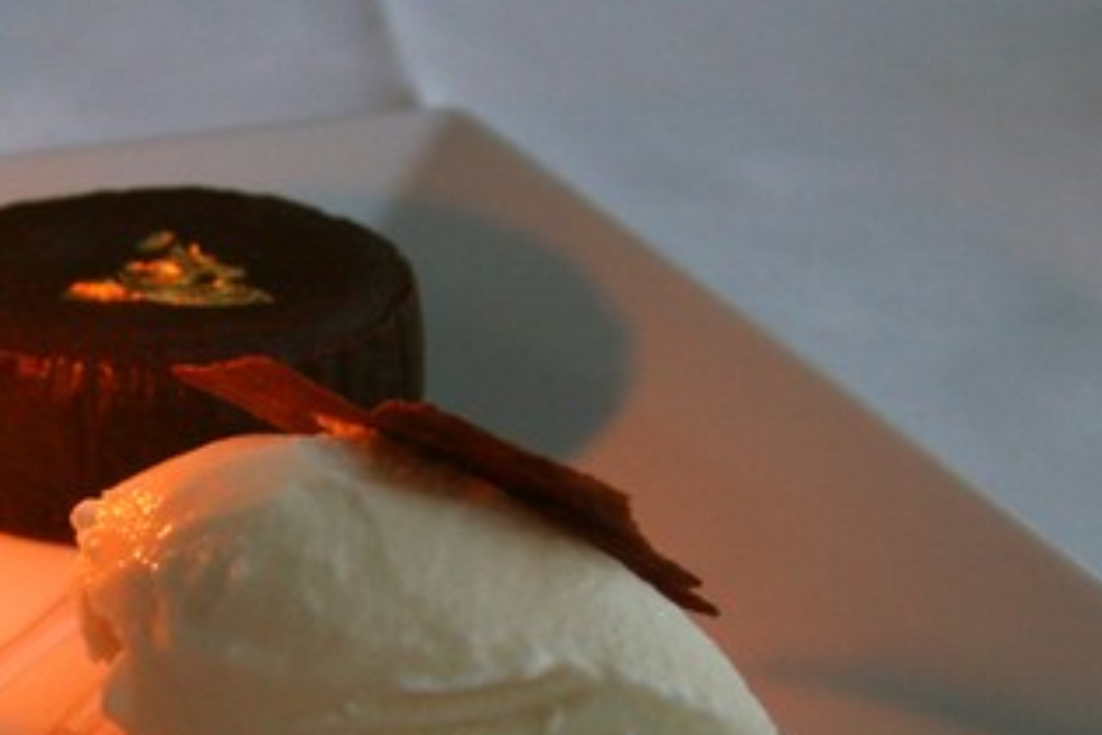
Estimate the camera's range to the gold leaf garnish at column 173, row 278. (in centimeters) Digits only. 56.5
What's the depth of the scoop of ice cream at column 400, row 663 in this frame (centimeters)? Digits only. 47.0
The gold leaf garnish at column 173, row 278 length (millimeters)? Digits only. 28
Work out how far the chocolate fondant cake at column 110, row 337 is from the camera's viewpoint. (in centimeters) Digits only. 55.1
